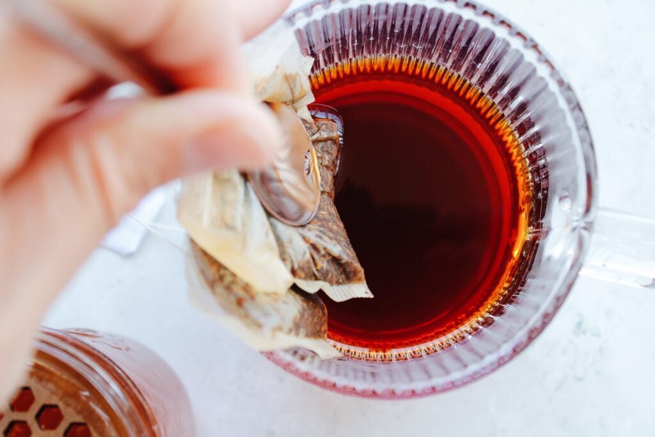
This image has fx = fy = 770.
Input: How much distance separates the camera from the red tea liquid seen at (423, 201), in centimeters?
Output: 18.7 cm.
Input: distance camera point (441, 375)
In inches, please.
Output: 6.1 in.
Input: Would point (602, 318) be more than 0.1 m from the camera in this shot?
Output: Yes.
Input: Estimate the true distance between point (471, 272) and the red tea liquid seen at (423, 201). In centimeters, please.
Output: 2.1 cm.
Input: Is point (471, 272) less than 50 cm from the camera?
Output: Yes.
